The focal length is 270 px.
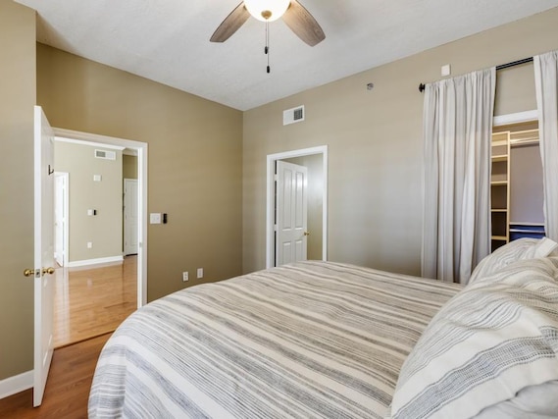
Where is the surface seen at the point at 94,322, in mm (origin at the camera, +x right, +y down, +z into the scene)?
(-2116, 1292, 2939)

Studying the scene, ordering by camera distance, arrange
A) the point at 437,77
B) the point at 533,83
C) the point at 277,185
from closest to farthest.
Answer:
the point at 533,83, the point at 437,77, the point at 277,185

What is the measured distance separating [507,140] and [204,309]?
418cm

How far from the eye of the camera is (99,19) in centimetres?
202

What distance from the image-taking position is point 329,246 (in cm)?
327

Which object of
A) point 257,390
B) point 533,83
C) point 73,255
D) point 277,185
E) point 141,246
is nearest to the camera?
point 257,390

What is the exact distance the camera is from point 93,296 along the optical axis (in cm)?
377

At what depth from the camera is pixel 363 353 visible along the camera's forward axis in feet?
2.96

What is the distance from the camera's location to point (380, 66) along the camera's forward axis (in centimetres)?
285

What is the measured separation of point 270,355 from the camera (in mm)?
892

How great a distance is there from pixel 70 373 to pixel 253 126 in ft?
11.6

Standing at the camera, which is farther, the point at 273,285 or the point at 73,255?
the point at 73,255

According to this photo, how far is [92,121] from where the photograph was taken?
261cm

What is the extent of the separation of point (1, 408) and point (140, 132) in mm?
2583

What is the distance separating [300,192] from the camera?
4.51 metres

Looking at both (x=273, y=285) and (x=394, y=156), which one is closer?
(x=273, y=285)

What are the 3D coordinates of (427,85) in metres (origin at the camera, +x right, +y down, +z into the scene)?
(1.37, -1.15, 2.54)

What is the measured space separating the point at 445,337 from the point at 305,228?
13.2 ft

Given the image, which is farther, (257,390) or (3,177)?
(3,177)

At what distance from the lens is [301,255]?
452 cm

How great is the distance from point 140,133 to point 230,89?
124 centimetres

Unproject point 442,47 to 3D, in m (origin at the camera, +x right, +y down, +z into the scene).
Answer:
(1.49, -1.48, 2.50)

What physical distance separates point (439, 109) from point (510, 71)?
0.52m
